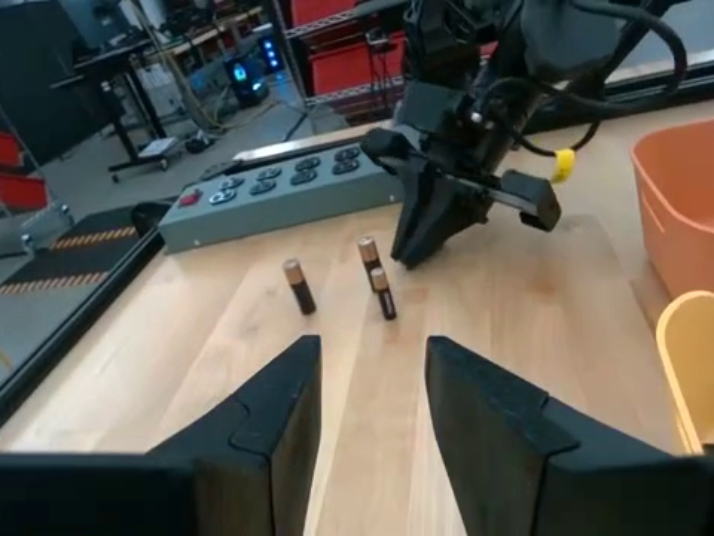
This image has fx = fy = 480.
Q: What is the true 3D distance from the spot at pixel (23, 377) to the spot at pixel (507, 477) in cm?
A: 49.5 centimetres
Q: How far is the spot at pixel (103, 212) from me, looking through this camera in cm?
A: 389.2 centimetres
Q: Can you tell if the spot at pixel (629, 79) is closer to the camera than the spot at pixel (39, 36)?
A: yes
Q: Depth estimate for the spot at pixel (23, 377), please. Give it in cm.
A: 43.0 centimetres
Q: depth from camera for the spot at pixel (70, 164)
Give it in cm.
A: 525.7 centimetres
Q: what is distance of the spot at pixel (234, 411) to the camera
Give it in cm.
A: 6.7 centimetres
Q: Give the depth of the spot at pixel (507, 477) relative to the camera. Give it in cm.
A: 6.9 centimetres
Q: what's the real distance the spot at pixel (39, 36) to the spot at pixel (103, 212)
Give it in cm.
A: 181.1 centimetres
